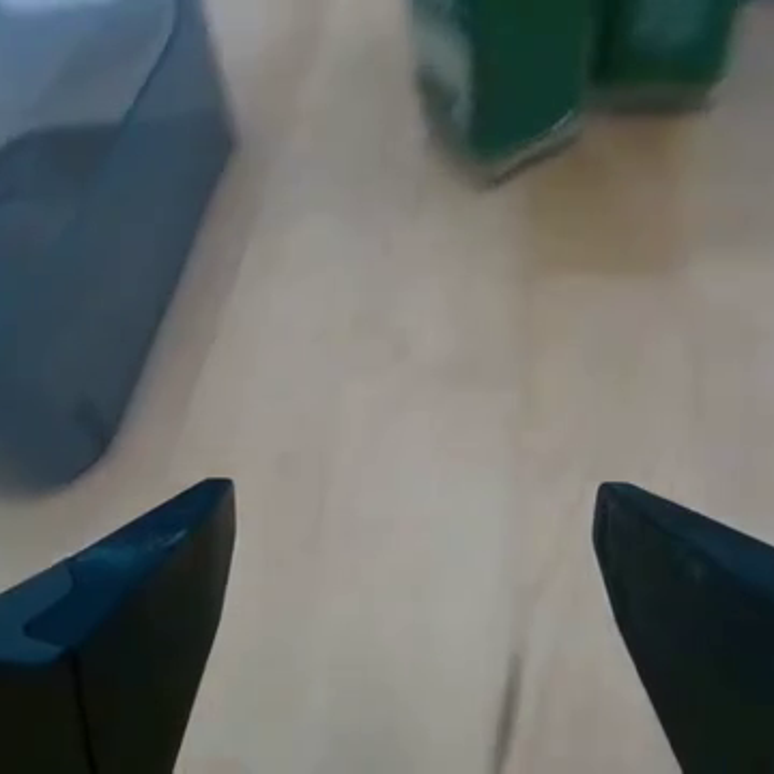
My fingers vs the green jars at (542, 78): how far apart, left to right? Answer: right by 2.2 inches
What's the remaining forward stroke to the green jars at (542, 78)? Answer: 5.6 inches
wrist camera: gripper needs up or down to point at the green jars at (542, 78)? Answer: up
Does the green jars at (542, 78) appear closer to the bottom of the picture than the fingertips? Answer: no
